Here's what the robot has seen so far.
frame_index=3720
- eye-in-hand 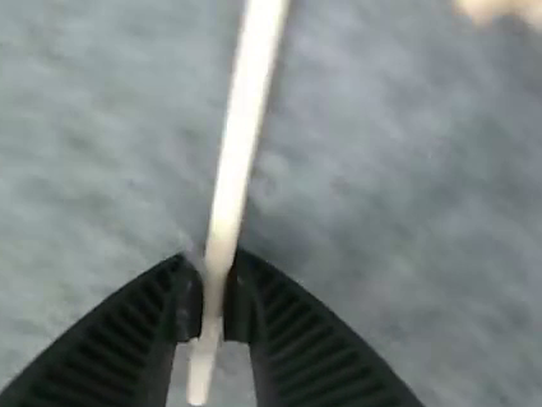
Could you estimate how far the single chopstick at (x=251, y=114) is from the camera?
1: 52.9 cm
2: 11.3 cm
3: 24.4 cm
2
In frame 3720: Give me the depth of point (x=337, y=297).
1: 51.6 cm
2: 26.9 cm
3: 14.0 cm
3
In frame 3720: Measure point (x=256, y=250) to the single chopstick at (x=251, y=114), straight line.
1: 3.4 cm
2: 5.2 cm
1
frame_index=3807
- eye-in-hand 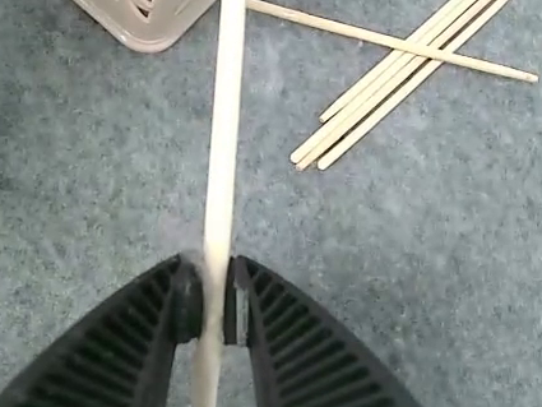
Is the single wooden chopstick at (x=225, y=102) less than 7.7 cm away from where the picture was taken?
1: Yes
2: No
2
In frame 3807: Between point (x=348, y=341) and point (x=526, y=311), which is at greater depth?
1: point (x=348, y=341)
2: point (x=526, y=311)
2
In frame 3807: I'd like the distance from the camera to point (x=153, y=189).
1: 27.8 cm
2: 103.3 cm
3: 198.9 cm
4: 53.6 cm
1
